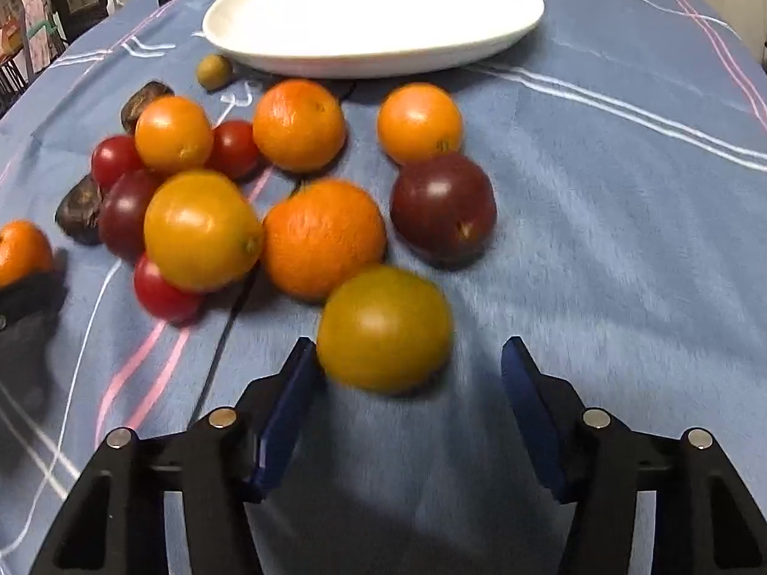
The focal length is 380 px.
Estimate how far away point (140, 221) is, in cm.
12.0
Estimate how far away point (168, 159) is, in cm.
12.6
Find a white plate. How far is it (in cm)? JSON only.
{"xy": [377, 10], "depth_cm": 26.0}
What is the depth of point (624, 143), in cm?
18.2
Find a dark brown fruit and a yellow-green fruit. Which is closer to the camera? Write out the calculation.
Dark brown fruit: pixel (441, 206), depth ≈ 12.1 cm
Yellow-green fruit: pixel (386, 325), depth ≈ 9.6 cm
Depths: 9.6 < 12.1
Closer: yellow-green fruit
